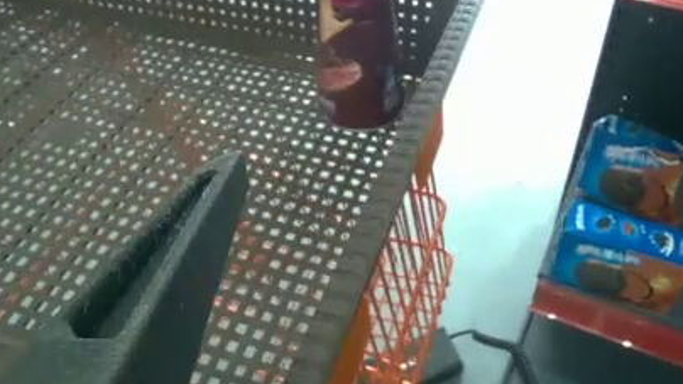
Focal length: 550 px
Q: Seen from the camera, which is farther off, pixel (313, 149) or pixel (668, 171)? Reply in plain English.
A: Pixel (668, 171) sits farther back.
Q: Can you tell how far pixel (85, 180) is from the camera (centimeters)? Reply in plain English.
A: Looks like 37.5 cm.
Q: Do you think pixel (251, 256) or pixel (310, 29) is closer to the camera? Reply in plain English.
A: Closer: pixel (251, 256)
Q: I need to know: is pixel (131, 183) over 30 cm from the camera? True or false?
A: True.
Q: Range to pixel (7, 105) (centimeters)? Reply in plain English.
A: 42.7 cm, roughly.
